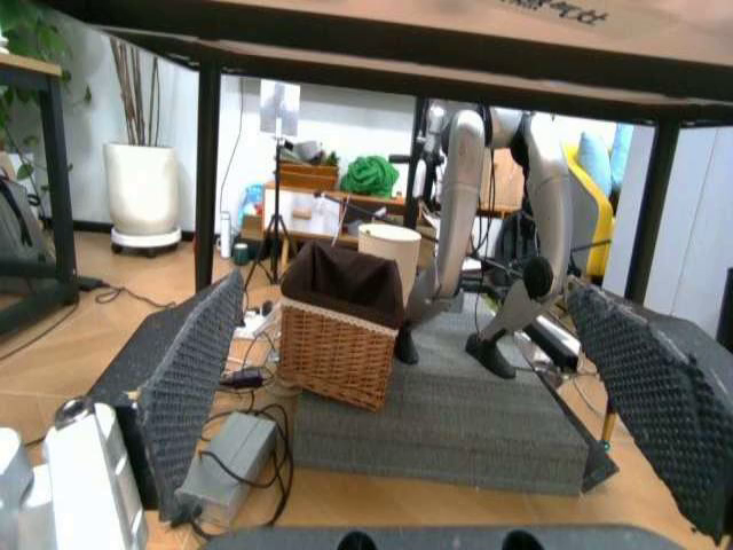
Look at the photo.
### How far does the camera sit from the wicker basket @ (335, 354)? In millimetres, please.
roughly 961 mm

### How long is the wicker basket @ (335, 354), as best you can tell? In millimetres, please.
roughly 291 mm

